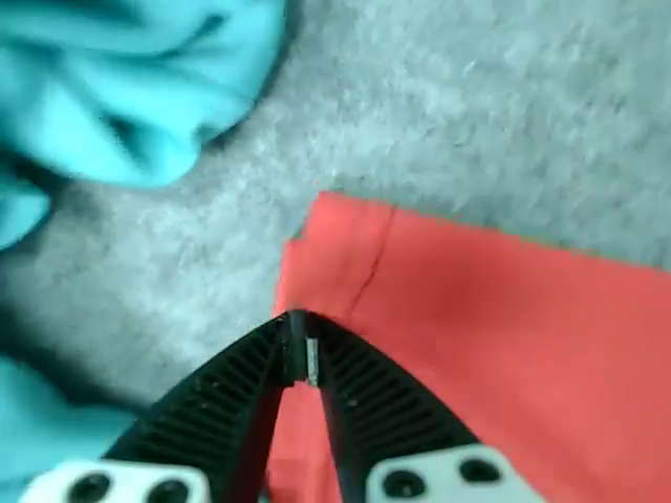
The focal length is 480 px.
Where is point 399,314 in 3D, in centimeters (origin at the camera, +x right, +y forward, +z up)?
(2.0, 12.4, -1.8)

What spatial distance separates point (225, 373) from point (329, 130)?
6.2cm

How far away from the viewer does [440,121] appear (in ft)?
0.380

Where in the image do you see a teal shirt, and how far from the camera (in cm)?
(116, 84), 9.6 cm

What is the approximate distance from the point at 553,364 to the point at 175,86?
0.114 meters

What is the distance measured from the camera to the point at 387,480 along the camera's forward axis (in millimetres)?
73

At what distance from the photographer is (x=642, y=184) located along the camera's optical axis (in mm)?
121

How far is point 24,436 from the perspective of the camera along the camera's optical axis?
12.0 centimetres

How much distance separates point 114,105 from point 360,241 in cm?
6.3

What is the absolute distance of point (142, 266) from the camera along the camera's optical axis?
0.422ft

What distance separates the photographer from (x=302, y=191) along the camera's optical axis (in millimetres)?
122

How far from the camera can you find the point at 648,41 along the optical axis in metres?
0.110

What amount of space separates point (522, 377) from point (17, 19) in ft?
0.451

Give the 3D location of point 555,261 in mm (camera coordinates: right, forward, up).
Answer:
(59, 121, -4)

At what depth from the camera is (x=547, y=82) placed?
0.370ft

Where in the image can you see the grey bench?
(504,105)
